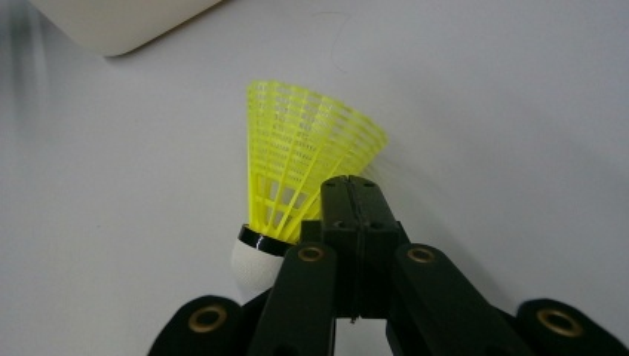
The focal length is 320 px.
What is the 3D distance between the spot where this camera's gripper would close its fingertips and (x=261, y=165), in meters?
0.030

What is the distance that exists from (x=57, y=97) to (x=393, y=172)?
25.9 centimetres

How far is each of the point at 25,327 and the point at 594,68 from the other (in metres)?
0.312

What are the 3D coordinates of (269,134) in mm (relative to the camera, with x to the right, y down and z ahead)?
(-16, -16, 118)

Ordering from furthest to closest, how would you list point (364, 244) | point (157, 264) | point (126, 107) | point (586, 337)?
point (126, 107) → point (157, 264) → point (364, 244) → point (586, 337)

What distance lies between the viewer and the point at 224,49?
227 millimetres

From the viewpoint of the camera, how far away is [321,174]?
0.116 meters

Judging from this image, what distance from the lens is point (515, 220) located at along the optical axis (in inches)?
5.25

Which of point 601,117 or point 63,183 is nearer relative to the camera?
point 601,117

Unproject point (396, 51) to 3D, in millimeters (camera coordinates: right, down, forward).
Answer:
(50, -76, 192)

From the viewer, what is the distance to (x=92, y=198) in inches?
7.51

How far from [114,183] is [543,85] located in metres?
0.242

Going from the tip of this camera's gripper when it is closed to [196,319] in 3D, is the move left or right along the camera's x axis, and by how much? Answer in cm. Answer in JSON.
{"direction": "left", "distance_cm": 2.9}

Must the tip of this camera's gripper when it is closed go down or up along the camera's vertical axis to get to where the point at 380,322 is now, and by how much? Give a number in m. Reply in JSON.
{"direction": "down", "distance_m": 0.049}

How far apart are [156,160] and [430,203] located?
0.513 feet

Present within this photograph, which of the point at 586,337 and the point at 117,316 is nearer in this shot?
the point at 586,337

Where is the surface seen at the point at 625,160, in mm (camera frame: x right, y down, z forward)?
(130, -7, 134)

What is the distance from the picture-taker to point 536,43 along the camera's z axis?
0.568 feet

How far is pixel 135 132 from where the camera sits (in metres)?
0.208

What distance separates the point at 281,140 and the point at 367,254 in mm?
57

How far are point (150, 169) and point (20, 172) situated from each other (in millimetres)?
103

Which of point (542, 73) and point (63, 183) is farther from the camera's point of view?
point (63, 183)

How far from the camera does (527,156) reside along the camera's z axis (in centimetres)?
14.4

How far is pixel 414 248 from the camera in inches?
2.85

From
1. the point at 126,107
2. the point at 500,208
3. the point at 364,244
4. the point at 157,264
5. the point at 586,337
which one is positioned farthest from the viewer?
the point at 126,107

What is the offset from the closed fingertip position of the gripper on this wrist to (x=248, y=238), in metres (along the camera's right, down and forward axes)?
(-0.031, 0.014, -0.002)

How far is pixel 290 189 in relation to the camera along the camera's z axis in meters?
0.118
